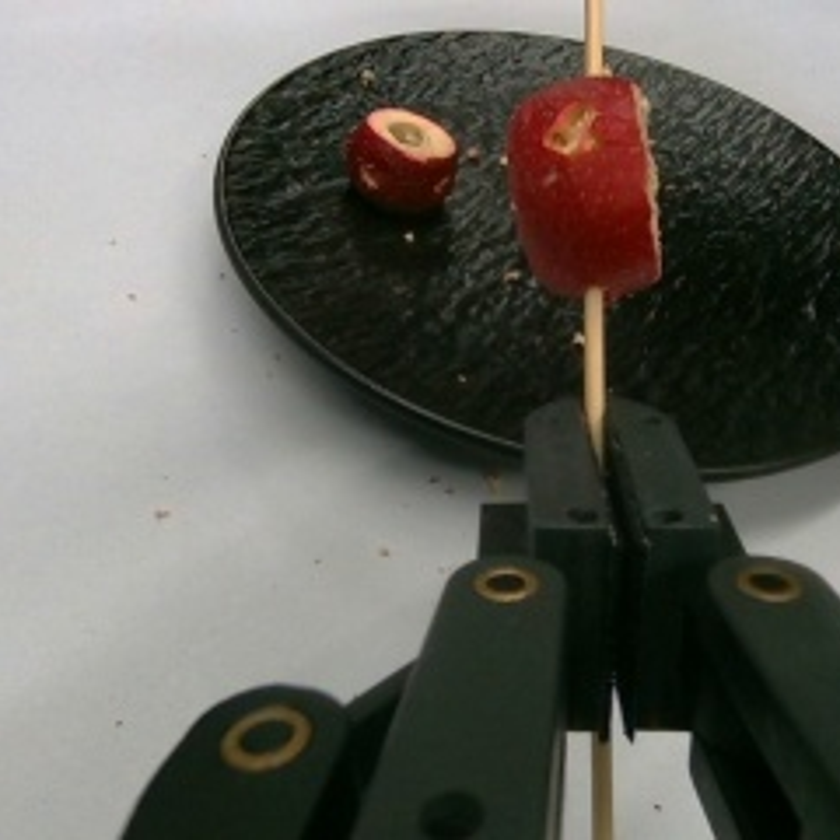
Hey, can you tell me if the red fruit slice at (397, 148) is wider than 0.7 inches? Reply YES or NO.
YES
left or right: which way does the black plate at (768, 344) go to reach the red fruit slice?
Left
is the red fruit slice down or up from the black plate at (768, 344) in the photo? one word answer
Up
